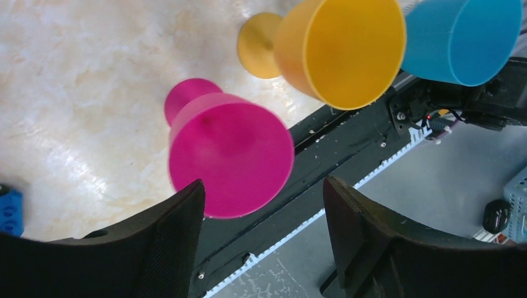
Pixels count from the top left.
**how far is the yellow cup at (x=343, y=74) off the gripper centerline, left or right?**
59 millimeters right.

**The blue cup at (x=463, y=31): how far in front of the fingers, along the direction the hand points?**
Around 166 millimeters.

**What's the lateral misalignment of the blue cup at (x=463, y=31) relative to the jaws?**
185 millimeters right.

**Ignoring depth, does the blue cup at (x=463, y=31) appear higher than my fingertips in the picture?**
Yes.

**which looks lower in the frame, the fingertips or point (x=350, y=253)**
Point (x=350, y=253).

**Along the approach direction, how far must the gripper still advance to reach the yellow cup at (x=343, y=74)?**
Around 101 millimeters.

